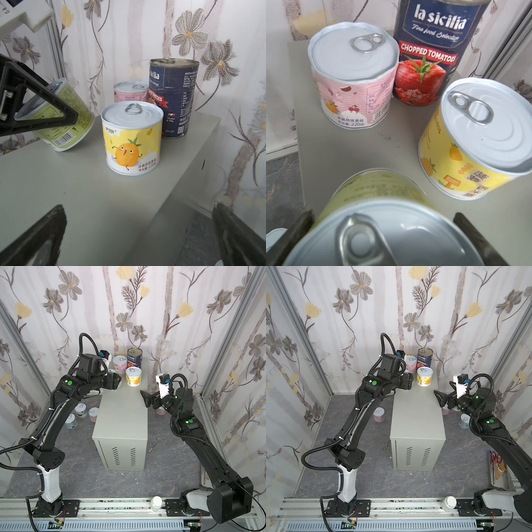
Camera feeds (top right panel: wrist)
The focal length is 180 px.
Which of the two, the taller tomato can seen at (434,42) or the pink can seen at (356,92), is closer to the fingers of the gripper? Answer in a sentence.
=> The closer one is the pink can.
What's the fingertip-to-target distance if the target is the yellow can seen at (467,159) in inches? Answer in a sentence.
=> The yellow can seen at (467,159) is 2.5 in away.
